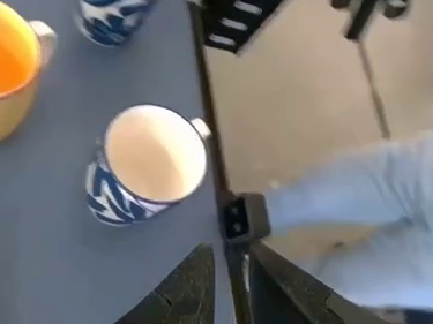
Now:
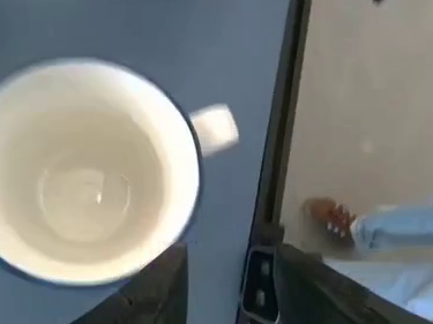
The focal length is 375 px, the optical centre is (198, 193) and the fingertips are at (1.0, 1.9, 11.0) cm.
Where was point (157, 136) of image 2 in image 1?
[175, 147]
